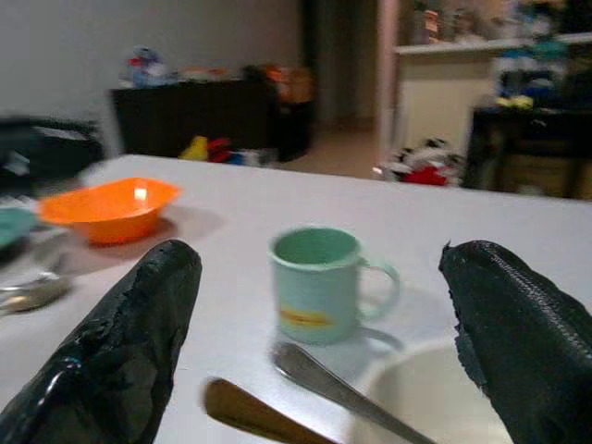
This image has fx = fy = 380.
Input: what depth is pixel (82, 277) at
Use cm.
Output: 40.3 centimeters
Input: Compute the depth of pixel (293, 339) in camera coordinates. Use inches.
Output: 12.0 inches
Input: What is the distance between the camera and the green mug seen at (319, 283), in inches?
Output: 11.2 inches
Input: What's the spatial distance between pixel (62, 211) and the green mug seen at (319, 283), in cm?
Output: 40.4 centimeters
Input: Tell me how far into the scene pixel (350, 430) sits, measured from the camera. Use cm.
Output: 18.2 centimeters
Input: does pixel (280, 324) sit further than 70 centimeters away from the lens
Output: no
